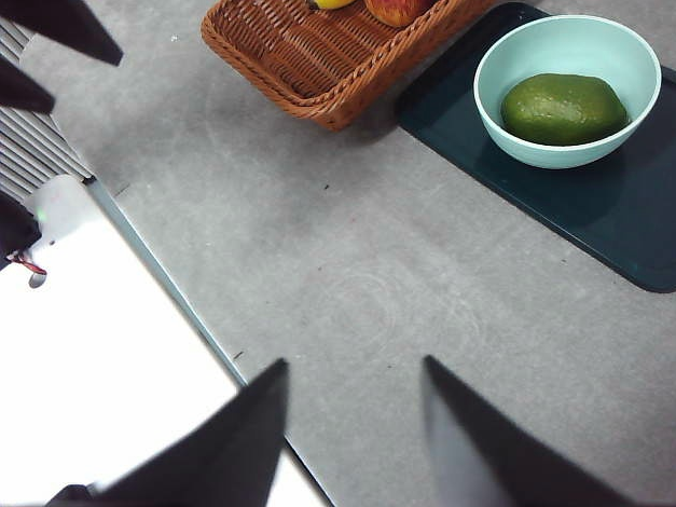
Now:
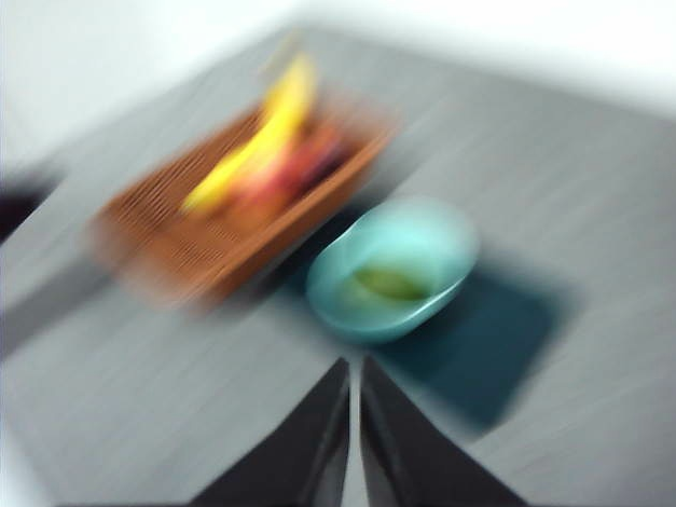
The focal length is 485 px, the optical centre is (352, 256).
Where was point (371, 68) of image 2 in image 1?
out of view
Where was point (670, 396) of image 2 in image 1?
out of view
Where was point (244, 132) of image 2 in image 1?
out of view
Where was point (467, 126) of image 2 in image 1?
out of view
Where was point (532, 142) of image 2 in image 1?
out of view
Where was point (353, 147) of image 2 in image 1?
out of view
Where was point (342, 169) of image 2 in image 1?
out of view
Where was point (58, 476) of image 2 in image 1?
[197, 294]
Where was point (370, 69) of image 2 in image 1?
out of view
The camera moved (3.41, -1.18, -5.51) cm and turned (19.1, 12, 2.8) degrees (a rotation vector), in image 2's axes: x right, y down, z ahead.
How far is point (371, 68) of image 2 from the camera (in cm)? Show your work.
Match in image 1: out of view, so can't triangulate
Estimated depth ≈ 79.0 cm
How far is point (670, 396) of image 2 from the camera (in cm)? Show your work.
Match in image 1: out of view, so can't triangulate
Estimated depth ≈ 38.5 cm
